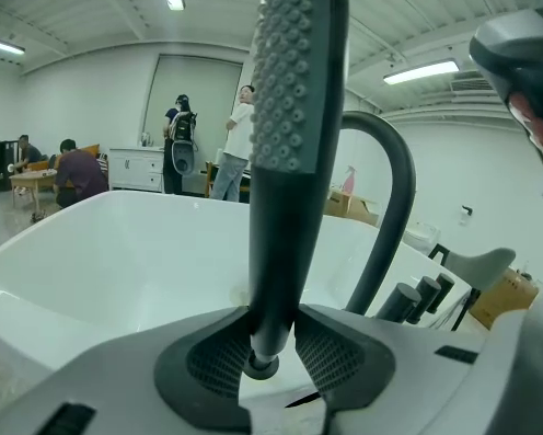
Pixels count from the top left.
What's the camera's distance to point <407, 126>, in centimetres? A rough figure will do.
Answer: I'd estimate 271 centimetres.
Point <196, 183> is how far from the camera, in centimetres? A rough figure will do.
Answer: Depth: 275 centimetres.
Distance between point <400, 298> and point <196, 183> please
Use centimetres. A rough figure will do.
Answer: Around 306 centimetres, point to point.
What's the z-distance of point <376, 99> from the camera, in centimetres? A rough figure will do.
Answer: Maybe 280 centimetres.
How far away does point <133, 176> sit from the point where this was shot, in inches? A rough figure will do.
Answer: Around 79 inches.
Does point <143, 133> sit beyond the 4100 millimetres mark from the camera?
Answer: Nope.
